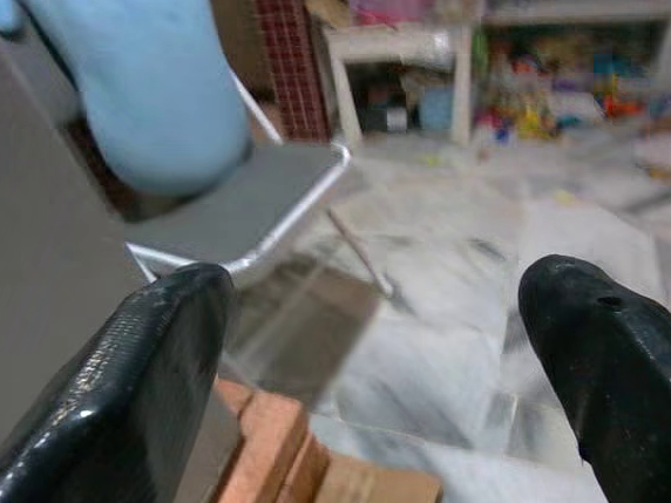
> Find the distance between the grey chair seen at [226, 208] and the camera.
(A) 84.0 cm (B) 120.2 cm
A
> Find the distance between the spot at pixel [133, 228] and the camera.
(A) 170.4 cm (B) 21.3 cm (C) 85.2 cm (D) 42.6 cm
C
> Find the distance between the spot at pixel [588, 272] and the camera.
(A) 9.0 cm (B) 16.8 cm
A
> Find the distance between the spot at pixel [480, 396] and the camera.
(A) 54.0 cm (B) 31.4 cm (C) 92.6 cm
C
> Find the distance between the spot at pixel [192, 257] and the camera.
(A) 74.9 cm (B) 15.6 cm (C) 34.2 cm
A
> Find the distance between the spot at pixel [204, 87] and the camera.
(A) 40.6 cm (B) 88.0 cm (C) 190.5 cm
B
